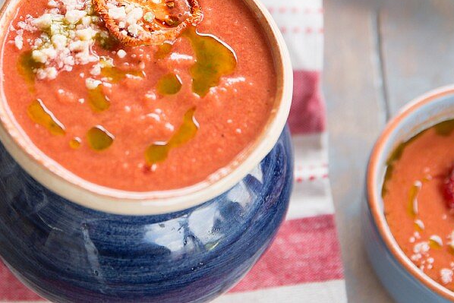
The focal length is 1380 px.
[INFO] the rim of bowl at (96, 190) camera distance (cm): 47.6
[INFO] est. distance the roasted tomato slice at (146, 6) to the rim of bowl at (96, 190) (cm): 8.3
